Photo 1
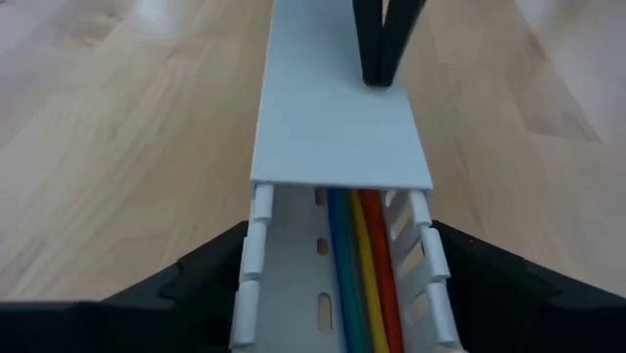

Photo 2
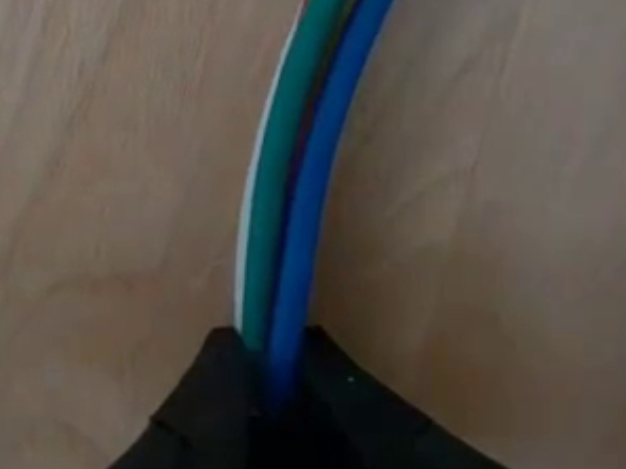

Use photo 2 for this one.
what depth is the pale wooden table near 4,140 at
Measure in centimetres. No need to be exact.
11
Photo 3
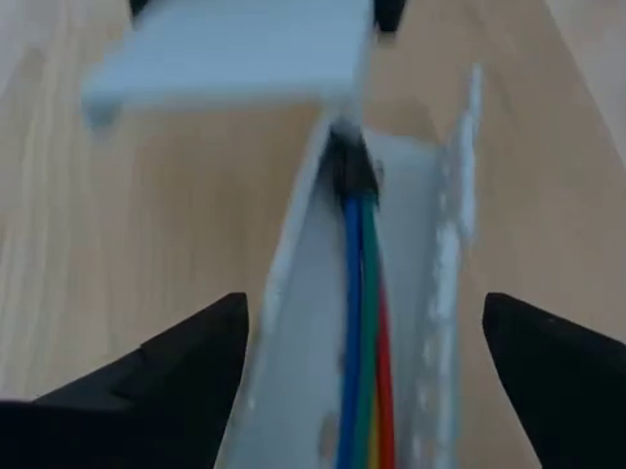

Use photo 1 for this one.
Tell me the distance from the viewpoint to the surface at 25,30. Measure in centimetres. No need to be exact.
18
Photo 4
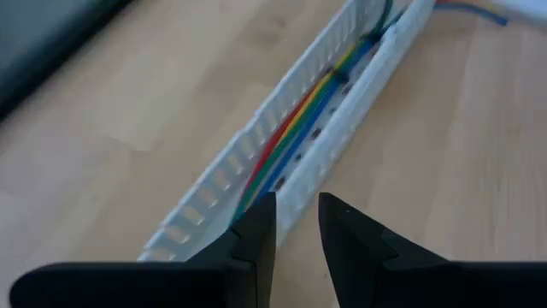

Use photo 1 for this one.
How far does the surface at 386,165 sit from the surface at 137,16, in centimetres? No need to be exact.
19
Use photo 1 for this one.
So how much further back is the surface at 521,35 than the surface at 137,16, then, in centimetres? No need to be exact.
4
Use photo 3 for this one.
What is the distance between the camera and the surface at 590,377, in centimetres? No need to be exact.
7
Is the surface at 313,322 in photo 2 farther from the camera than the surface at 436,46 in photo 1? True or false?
false
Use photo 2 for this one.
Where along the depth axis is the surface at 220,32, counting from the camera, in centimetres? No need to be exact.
10
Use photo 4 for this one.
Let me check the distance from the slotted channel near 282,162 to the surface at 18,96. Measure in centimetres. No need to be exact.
24
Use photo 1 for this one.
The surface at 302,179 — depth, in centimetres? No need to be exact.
9
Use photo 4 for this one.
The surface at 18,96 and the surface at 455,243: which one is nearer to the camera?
surface at 455,243
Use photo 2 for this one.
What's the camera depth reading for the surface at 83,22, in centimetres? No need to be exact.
10
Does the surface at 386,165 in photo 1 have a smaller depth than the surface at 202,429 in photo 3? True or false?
false
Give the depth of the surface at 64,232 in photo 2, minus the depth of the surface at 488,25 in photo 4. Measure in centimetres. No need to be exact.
-17
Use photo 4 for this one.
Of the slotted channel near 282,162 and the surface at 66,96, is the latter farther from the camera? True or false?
true
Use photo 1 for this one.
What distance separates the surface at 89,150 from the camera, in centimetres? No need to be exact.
14
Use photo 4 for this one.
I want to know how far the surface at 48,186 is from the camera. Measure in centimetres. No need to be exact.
21
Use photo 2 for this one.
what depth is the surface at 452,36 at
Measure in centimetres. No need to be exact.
10
